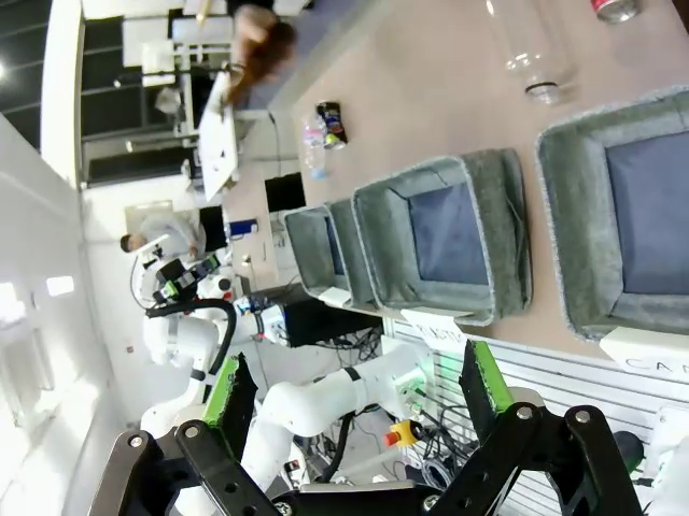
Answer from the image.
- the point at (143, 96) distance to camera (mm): 4271
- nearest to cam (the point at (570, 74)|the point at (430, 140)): point at (570, 74)
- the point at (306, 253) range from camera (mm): 987
